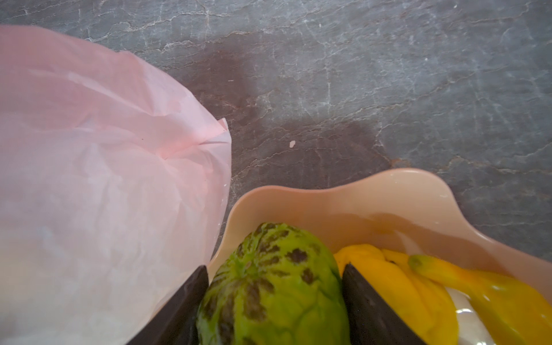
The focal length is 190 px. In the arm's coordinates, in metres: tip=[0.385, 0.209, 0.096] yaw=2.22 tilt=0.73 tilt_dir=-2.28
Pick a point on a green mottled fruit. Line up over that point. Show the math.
Green mottled fruit: at (273, 300)
Where the gripper would land: (270, 278)
Offset right in the image ≈ 0.007 m
Offset up in the image ≈ 0.001 m
Image right, in the arm's axes = (cos(yaw), sin(yaw)) = (cos(2.22), sin(2.22)) = (-0.605, 0.797)
Image up, in the arm's axes = (-sin(yaw), cos(yaw)) = (-0.797, -0.605)
Move = offset right × image right + offset up × image up = 0.007 × (-0.605, 0.797) + 0.001 × (-0.797, -0.605) = (-0.005, 0.005) m
New position = tip + move = (0.385, 0.209) + (-0.005, 0.005) = (0.380, 0.214) m
Distance to move = √((-0.005)² + 0.005²) = 0.007 m
Lined up before the move (within 0.02 m)? 0.007 < 0.02, so yes
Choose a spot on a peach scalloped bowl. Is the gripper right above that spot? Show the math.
Peach scalloped bowl: at (397, 211)
Where the gripper would land: (270, 278)
Offset right in the image ≈ 0.074 m
Offset up in the image ≈ 0.029 m
Image right, in the arm's axes = (cos(yaw), sin(yaw)) = (cos(2.22), sin(2.22)) = (-0.605, 0.797)
Image up, in the arm's axes = (-sin(yaw), cos(yaw)) = (-0.797, -0.605)
Move = offset right × image right + offset up × image up = 0.074 × (-0.605, 0.797) + 0.029 × (-0.797, -0.605) = (-0.068, 0.041) m
New position = tip + move = (0.385, 0.209) + (-0.068, 0.041) = (0.317, 0.250) m
Distance to move = √((-0.068)² + 0.041²) = 0.079 m
Lined up (within 0.02 m)? 0.079 ≥ 0.02, so no
